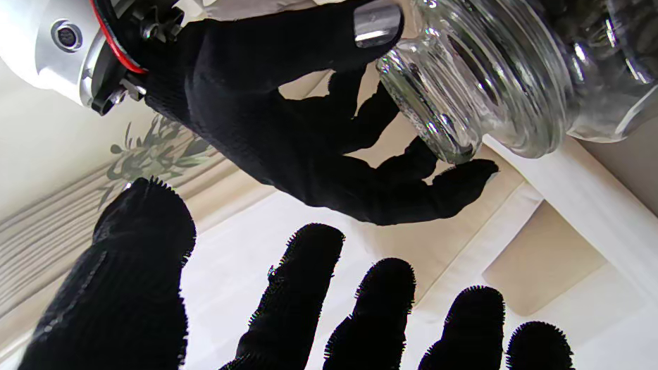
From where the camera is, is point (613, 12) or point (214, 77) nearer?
point (613, 12)

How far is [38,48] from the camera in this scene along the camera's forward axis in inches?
6.48

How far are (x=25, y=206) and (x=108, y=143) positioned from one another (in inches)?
7.93

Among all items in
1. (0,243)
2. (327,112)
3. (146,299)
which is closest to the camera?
(146,299)

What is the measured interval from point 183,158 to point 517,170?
539 millimetres

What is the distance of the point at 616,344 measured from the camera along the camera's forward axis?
38.5cm

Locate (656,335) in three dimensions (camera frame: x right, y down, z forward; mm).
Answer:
(317, 146, 376)

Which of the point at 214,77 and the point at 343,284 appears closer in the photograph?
the point at 214,77

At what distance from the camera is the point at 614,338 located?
388 mm

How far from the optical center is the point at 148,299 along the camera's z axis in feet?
0.20

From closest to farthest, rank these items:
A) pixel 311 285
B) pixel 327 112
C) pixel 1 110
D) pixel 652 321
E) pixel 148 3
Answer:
pixel 311 285 < pixel 148 3 < pixel 327 112 < pixel 652 321 < pixel 1 110

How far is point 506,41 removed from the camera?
0.14 metres

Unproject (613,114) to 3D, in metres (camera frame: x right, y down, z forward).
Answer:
(0.103, -0.025, 0.145)

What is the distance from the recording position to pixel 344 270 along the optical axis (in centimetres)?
50.3

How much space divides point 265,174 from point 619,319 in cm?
40.6

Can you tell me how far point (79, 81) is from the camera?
174 mm

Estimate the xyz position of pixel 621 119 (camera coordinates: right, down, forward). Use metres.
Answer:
(0.107, -0.024, 0.146)

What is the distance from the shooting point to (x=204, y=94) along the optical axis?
0.17 meters

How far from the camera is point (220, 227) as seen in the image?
1.940 ft

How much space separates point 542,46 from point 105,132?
857 millimetres

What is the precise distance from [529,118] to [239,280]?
0.47m

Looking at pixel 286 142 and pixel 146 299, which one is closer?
pixel 146 299

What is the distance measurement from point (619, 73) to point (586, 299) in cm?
36.1
